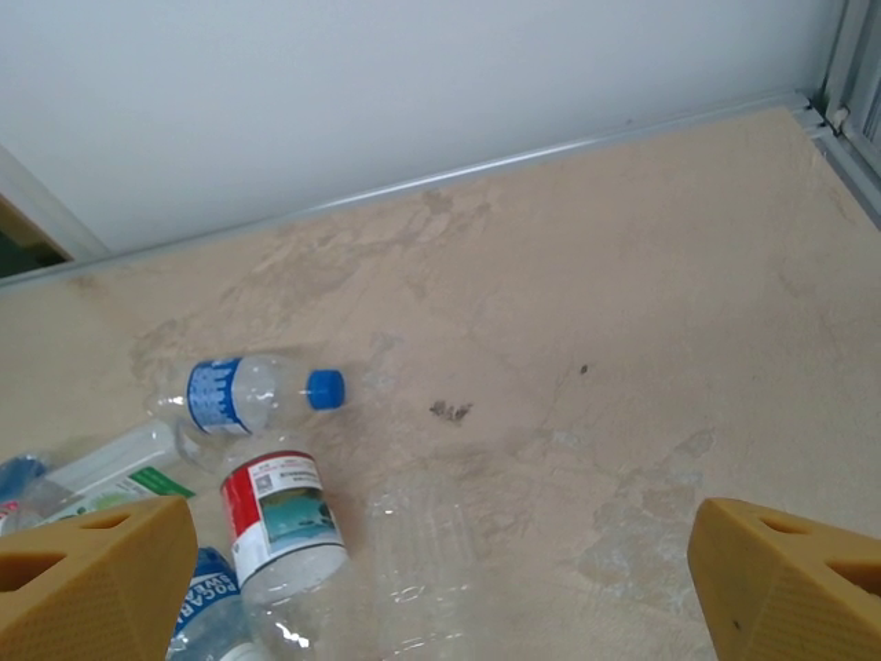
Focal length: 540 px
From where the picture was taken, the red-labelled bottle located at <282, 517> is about 311 millimetres away.
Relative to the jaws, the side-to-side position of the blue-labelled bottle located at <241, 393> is 149 millimetres left.
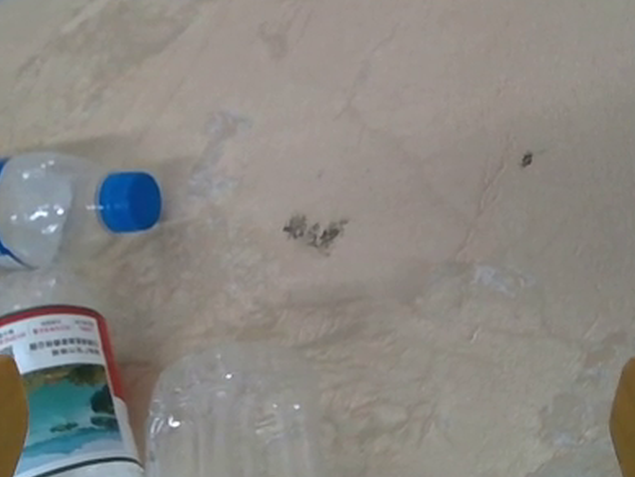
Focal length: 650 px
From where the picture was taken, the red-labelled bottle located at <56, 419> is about 232 millimetres away.
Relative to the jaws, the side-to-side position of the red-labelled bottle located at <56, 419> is 95 millimetres left.
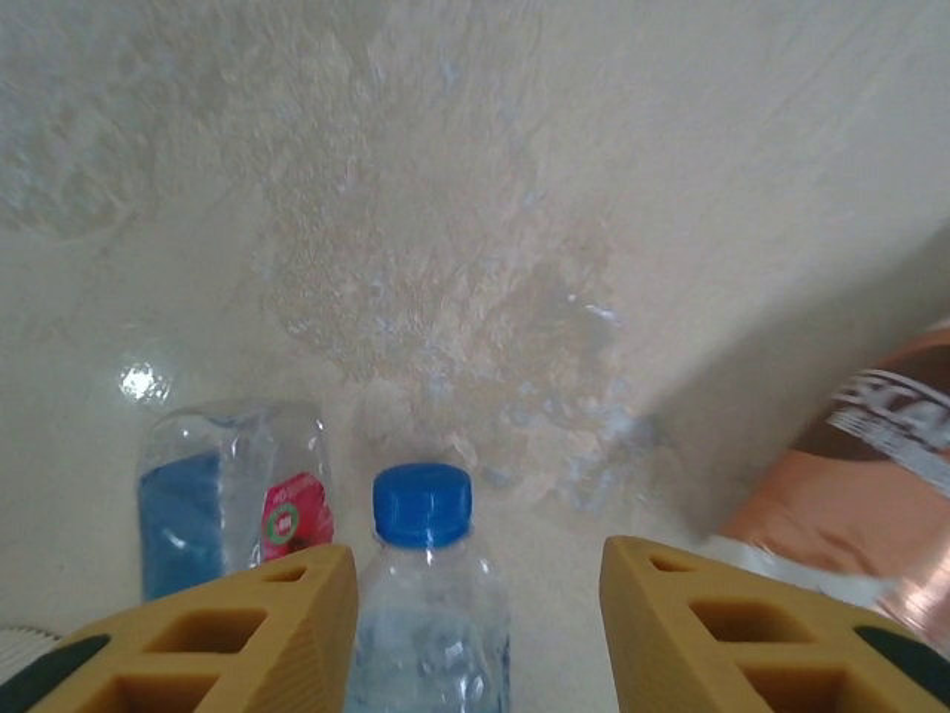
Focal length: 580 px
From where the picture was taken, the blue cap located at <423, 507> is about 178 millimetres away.
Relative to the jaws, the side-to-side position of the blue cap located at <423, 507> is 15 millimetres left.
